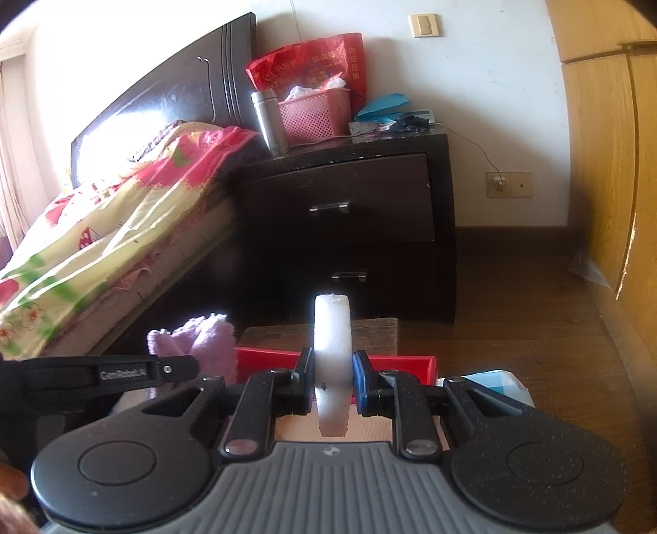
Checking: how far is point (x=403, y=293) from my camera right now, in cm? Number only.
76.5

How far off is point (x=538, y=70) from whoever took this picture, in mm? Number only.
615

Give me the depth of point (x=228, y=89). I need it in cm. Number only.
84.9

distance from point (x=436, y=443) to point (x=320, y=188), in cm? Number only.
66.4

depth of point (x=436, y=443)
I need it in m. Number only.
0.057

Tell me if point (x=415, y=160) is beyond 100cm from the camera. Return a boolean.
false

